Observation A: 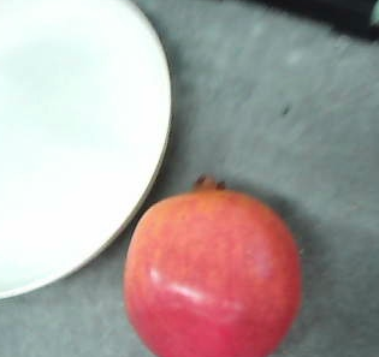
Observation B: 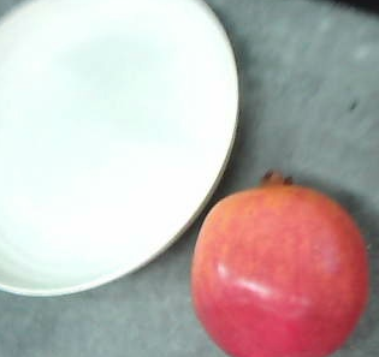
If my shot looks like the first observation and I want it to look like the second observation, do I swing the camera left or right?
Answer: left
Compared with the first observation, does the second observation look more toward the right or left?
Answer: left
